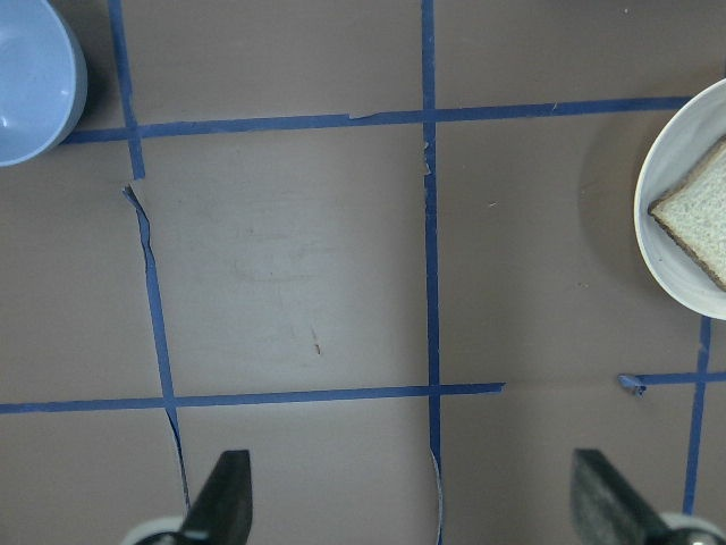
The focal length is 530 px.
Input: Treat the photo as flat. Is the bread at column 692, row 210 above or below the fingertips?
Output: above
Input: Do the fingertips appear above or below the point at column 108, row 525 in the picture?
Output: above
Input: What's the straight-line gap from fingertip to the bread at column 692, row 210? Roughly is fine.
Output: 15 inches
